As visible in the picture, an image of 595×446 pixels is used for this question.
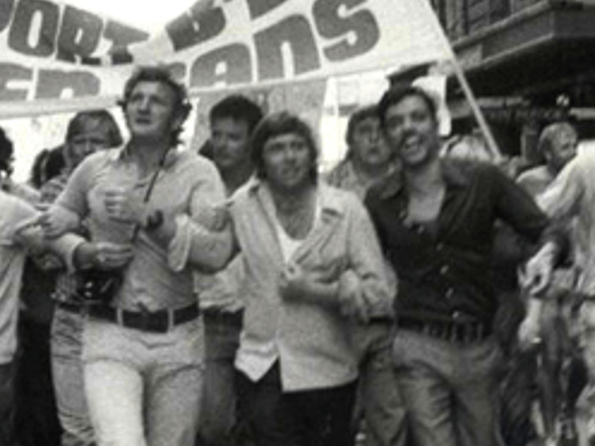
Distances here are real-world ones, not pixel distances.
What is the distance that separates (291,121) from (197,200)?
48cm

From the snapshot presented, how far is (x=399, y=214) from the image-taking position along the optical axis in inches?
196

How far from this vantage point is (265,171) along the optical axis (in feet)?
17.0

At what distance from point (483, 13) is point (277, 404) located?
64.3 ft

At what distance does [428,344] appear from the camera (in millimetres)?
4792

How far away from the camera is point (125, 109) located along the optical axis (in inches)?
202

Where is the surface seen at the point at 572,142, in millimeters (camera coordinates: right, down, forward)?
(1618, -474, 7885)

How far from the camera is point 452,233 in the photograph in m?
4.81

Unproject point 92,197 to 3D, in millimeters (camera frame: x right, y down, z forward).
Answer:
(-802, -99, 5080)

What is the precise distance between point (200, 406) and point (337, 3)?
1825 millimetres

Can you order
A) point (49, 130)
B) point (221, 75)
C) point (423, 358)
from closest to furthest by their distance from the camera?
point (423, 358)
point (221, 75)
point (49, 130)

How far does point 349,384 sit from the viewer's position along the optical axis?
5.11m

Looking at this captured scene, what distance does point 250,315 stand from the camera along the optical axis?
5080 mm

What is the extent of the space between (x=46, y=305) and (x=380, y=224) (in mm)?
2150

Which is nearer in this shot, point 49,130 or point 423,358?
point 423,358

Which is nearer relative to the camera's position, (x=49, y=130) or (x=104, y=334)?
(x=104, y=334)

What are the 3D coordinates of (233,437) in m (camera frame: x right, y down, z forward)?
(-0.29, 0.97, 5.91)

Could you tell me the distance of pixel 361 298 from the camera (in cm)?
483

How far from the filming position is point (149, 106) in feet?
16.7

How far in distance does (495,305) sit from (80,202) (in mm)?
1668

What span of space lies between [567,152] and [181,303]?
11.6 ft

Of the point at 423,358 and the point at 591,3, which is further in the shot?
the point at 591,3

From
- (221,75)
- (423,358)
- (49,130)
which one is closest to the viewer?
(423,358)
